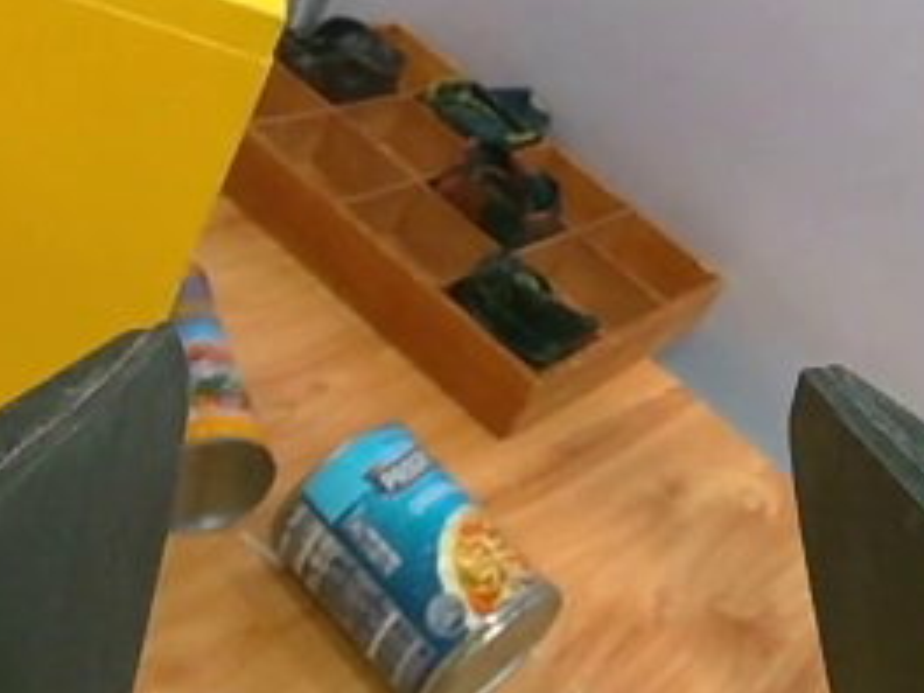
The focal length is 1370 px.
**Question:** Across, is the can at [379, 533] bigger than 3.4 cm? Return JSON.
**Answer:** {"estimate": true}

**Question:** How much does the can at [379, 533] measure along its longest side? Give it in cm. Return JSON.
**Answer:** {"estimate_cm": 13.1}

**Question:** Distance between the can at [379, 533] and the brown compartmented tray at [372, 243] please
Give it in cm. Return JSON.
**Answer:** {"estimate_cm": 26.8}

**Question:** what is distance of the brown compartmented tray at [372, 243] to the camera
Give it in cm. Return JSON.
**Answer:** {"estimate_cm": 84.1}

